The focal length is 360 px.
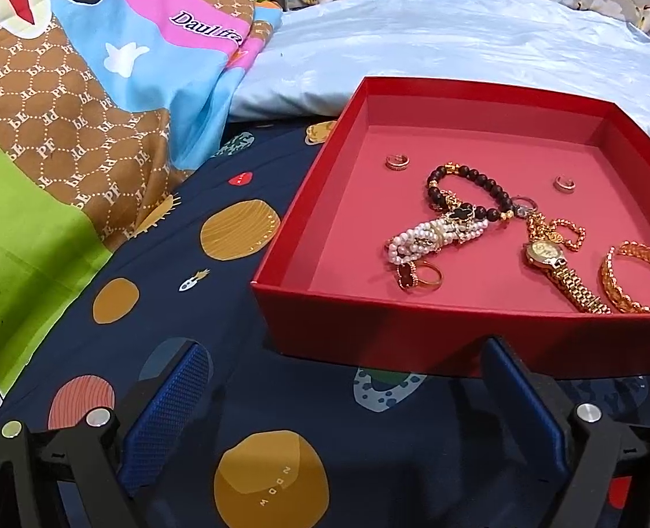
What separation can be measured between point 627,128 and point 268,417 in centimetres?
32.8

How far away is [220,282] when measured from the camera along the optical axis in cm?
19.6

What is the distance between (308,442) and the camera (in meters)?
0.13

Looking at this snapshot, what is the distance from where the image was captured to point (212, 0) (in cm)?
41.3

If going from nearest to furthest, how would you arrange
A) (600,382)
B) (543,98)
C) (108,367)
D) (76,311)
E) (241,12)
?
(600,382) < (108,367) < (76,311) < (543,98) < (241,12)

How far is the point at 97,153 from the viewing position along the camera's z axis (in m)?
0.25

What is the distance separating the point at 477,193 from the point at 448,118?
9.9 cm

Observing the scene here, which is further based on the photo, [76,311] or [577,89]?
[577,89]

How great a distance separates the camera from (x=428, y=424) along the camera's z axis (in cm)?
12.5

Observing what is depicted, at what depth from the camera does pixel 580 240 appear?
17.6cm

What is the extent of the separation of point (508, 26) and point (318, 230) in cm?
65.4

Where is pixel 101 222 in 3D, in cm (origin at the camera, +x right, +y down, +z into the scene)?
(-16.7, -2.8, 22.8)

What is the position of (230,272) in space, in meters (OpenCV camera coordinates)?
(-0.055, 0.006, 0.201)

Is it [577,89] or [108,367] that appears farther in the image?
[577,89]

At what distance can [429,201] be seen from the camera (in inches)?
8.69

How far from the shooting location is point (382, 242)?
199 millimetres

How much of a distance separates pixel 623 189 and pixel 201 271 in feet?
1.04

